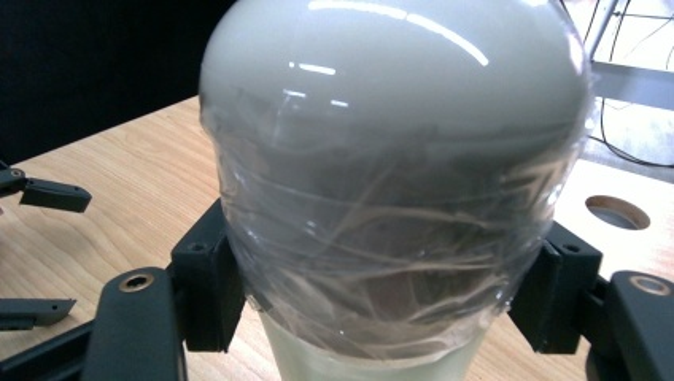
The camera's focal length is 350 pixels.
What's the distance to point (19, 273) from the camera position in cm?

Depth: 25.9 cm.

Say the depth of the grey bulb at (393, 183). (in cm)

5.1 cm.

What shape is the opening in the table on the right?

The opening is round.

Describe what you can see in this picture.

Black gripper fingers are on either side of a large, pale, rounded object wrapped in clear plastic, above a light wood-grain tabletop, with another set of black gripper parts at the left edge.

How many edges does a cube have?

A cube has twelve edges.

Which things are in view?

I can see a pale bulb-like object in clear plastic, black gripper parts, a wooden table with a hole in it, and some dark cables.

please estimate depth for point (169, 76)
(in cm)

Its depth is about 123.3 cm.

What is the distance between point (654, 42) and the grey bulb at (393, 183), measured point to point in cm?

It's about 198.6 cm.

